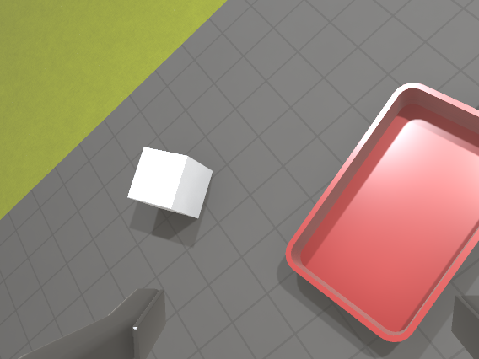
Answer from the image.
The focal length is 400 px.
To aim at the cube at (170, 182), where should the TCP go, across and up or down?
left 0.115 m, up 0.012 m
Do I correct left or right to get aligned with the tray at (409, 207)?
right
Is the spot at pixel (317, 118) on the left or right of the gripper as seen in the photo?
right
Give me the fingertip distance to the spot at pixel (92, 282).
0.373 m
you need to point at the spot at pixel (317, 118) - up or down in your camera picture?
up
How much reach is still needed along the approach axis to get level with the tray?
0.208 m
